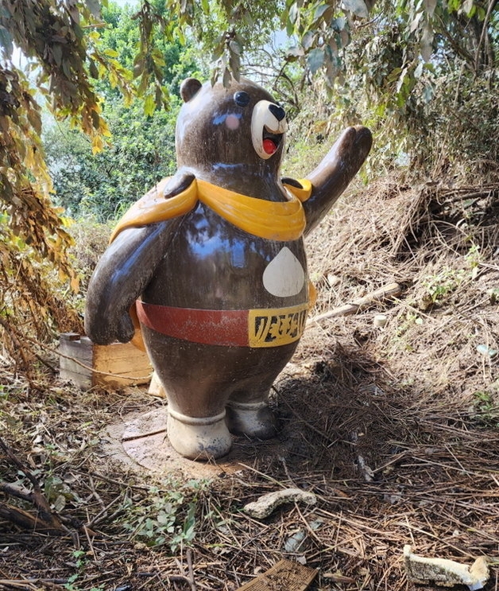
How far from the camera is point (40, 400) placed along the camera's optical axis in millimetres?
2660

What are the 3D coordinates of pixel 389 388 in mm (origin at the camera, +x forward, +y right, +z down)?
(2633, 737, 488)

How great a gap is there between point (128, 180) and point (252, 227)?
9.13 m

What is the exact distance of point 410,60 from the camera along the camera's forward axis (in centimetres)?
313

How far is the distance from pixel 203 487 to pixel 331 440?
2.05 ft

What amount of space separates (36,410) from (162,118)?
9357mm

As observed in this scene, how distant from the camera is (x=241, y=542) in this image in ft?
5.18

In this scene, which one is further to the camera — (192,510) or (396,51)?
(396,51)

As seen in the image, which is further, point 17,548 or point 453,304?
point 453,304

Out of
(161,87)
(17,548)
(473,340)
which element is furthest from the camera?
(473,340)

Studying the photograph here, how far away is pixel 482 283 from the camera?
3158mm

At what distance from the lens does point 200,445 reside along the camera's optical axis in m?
2.09

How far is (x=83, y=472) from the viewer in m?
1.96

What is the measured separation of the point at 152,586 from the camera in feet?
4.58

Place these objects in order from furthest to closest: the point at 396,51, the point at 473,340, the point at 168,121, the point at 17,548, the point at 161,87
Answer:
the point at 168,121
the point at 396,51
the point at 473,340
the point at 161,87
the point at 17,548

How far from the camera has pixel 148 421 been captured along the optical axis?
250 cm

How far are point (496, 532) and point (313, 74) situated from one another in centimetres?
148

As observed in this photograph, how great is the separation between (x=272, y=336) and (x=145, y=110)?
1.20m

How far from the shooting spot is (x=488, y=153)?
11.5 ft

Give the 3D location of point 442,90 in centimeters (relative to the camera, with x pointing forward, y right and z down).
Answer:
(359, 138, -147)

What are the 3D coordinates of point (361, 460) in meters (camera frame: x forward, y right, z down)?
(2.00, 0.45, 0.66)

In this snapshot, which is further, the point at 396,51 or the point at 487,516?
the point at 396,51

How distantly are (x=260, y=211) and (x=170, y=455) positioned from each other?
3.57ft
